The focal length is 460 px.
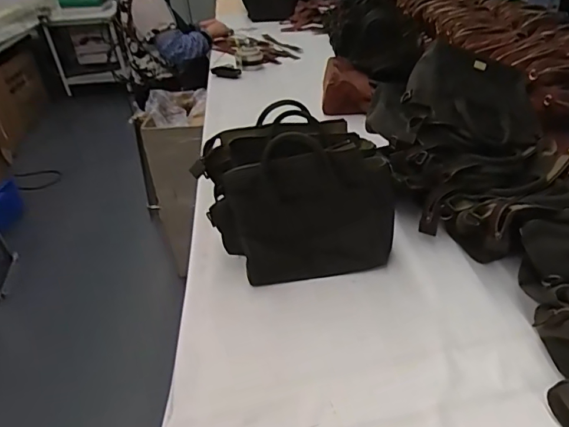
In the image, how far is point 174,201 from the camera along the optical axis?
1.862 meters

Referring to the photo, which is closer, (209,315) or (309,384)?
(309,384)

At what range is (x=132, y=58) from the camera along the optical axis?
2.093 meters

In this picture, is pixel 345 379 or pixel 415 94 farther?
pixel 415 94

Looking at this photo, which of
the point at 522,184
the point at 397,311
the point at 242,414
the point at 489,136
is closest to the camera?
the point at 242,414

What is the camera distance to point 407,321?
0.665 meters

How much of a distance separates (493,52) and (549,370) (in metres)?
0.866

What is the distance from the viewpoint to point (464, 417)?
53.6cm

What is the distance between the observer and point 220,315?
742 millimetres

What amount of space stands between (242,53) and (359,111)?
68.2cm

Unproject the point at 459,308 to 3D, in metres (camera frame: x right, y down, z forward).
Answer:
(0.266, 0.145, 0.675)

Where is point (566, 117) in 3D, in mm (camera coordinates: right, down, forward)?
(686, -233, 1025)

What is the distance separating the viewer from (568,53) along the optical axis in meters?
1.116

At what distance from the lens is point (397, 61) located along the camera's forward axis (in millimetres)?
1504

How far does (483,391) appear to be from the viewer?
56.0 centimetres

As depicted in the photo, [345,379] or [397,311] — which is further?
[397,311]

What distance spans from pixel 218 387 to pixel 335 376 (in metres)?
0.153

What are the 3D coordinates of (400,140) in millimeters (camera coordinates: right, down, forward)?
(221, -139, 855)

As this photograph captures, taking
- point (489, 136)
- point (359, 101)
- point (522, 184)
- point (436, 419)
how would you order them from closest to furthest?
point (436, 419) → point (522, 184) → point (489, 136) → point (359, 101)

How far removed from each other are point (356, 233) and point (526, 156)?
0.393 m

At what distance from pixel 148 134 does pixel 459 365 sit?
1.442 m

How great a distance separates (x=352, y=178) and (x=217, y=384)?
14.26 inches

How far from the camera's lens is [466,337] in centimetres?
63.0
